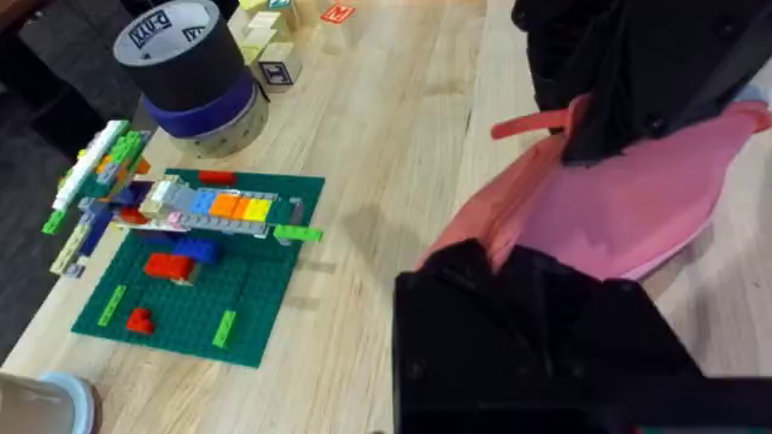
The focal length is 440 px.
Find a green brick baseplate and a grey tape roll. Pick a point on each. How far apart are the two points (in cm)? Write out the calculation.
Green brick baseplate: at (239, 285), depth ≈ 32.6 cm
Grey tape roll: at (164, 36), depth ≈ 40.1 cm
Difference across the image ≈ 23.5 cm
Depth difference = 40.1 - 32.6 = 7.5 cm
Straight-line distance = √(difference across the image² + depth difference²) = √(23.5² + 7.5²) = 24.7 cm
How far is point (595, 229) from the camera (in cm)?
22.8
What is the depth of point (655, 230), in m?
0.242
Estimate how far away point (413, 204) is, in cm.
34.3
